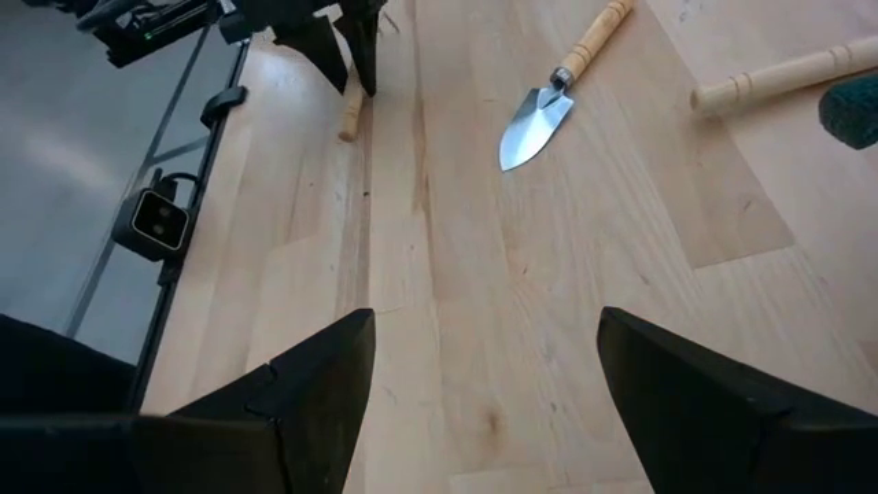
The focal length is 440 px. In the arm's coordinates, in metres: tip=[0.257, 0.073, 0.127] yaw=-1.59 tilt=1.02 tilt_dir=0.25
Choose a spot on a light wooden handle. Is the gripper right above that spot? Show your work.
Light wooden handle: pixel (830, 63)
Going straight down, the gripper lands at: (576, 433)
Gap right in the picture ≈ 0.170 m
Gap up in the picture ≈ 0.173 m
Picture right, in the arm's axes = (cos(yaw), sin(yaw)) = (cos(-1.59), sin(-1.59)) = (-0.019, -1.000)
Picture up, in the arm's axes = (-sin(yaw), cos(yaw)) = (1.000, -0.019)
Move = gap right × picture right + gap up × picture up = 0.170 × (-0.019, -1.000) + 0.173 × (1.000, -0.019) = (0.170, -0.173) m
Goal = tip + move = (0.257, 0.073) + (0.170, -0.173) = (0.427, -0.100) m
Length of the move = √(0.170² + (-0.173)²) = 0.243 m
Lined up (within 0.02 m)? 0.243 ≥ 0.02, so no
